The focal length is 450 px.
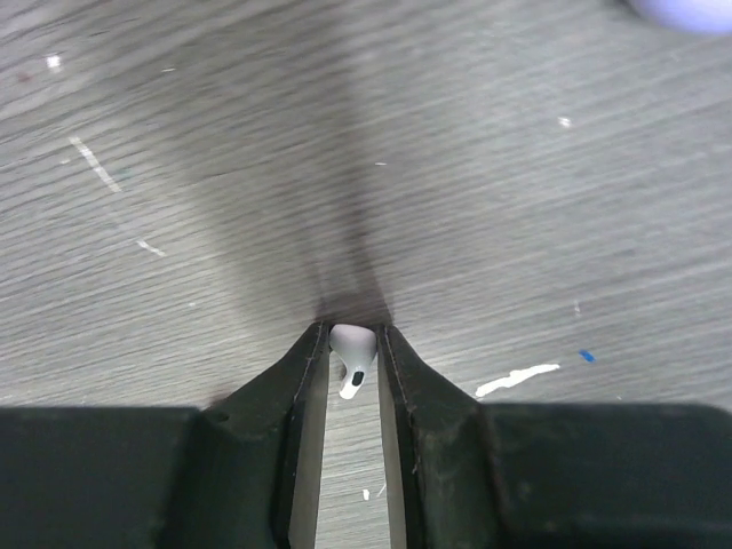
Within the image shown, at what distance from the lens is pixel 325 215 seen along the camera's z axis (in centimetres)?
12.7

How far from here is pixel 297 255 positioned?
5.26 inches

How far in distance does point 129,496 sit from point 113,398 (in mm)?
158

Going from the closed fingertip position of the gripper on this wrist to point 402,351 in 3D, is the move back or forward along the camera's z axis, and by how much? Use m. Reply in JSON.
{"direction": "back", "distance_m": 0.036}

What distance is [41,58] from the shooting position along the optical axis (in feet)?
0.34

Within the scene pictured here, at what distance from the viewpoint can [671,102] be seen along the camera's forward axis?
0.363 ft

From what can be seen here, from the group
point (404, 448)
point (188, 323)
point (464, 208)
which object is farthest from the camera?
point (188, 323)

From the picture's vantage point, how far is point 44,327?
148mm

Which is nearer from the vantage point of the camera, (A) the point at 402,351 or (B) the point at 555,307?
(A) the point at 402,351

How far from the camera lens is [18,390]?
164mm

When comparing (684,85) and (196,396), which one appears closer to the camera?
(684,85)

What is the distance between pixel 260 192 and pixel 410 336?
68 mm

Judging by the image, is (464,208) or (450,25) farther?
(464,208)

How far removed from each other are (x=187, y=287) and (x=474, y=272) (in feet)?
0.29

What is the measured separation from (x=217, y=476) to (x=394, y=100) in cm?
9.3

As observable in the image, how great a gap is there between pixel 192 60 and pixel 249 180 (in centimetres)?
3.1

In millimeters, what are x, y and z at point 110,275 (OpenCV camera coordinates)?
(-76, -1, 136)

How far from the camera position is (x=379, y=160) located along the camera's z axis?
0.12 meters

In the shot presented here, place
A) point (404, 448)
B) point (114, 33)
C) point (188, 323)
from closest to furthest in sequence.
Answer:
point (404, 448)
point (114, 33)
point (188, 323)

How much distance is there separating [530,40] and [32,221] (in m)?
0.14

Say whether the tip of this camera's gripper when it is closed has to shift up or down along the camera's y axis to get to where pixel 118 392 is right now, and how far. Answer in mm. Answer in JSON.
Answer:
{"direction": "down", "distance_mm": 24}

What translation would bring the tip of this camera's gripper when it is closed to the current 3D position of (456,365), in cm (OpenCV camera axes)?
(3.7, 1.3, 1.0)

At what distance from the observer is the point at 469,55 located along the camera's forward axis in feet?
0.34

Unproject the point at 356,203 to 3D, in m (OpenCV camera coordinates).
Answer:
(-0.001, -0.021, 0.125)

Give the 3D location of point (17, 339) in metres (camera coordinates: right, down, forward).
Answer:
(-0.115, 0.020, 0.150)

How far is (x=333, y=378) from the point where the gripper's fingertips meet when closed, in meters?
0.02

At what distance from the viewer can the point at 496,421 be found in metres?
0.03
